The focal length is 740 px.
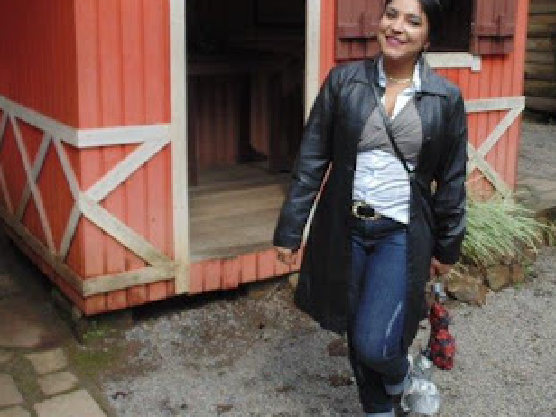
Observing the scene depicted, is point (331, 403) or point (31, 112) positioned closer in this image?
point (331, 403)

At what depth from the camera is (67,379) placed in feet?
13.9

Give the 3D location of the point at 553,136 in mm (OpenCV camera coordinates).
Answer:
(4192, -1094, 10899)

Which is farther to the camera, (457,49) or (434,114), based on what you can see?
(457,49)

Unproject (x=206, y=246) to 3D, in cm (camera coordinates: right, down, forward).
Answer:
(-47, 25, 513)

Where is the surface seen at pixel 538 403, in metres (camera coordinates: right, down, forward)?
(1.41, 1.05, 3.96)

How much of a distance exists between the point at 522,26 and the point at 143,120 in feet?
11.2

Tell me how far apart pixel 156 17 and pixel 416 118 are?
1.98 meters

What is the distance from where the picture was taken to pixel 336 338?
472 centimetres

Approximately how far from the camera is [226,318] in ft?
16.3

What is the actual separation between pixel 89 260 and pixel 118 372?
66 centimetres

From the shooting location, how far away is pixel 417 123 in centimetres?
301

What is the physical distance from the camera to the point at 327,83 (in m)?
3.14

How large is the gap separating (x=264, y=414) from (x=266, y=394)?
0.19m

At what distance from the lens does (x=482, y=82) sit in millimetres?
5963

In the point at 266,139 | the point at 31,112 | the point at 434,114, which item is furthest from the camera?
the point at 266,139

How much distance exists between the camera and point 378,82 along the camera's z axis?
3084 millimetres

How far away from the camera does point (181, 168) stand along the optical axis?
4662 millimetres

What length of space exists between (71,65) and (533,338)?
3.26 m

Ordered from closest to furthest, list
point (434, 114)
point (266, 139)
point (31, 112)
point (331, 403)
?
point (434, 114) → point (331, 403) → point (31, 112) → point (266, 139)

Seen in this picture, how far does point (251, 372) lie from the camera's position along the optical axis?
4326 mm

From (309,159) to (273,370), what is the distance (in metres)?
1.58

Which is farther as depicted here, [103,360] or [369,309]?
[103,360]
